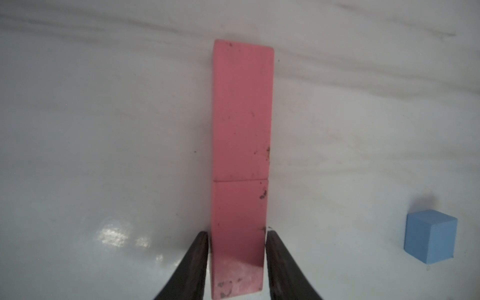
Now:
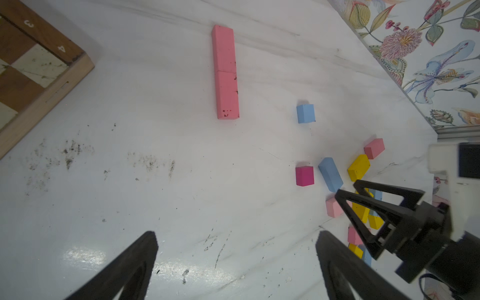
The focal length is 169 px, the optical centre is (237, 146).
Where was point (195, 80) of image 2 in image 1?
[157, 194]
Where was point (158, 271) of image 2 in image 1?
out of view
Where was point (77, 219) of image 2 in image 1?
out of view
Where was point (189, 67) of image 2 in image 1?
[142, 161]
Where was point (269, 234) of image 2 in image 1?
out of view
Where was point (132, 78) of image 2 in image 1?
out of view
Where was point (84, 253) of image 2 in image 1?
out of view
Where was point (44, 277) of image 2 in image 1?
out of view
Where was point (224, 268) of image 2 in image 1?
out of view
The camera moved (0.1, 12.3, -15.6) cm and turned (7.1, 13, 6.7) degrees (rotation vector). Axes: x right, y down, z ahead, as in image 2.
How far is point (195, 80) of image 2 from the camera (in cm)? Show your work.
Same point in image 1: (157, 194)
Lens distortion: small
Without the rotation = (157, 194) rotated by (-7.1, -13, -6.7) degrees = (107, 241)
Disparity in y = 241 − 80 = 161 px
Pixels from centre = 241 − 146 = 95 px
Depth = (focal length × move down − pixels from centre × move ahead) / disparity = (169 × 12.3 − 95 × (-15.6)) / 161 = (2078.7 − (-1482)) / 161 = 3560.7 / 161 = 22.1 cm
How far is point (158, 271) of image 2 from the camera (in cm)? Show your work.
Same point in image 1: out of view, so can't triangulate
Estimated depth ≈ 20.2 cm
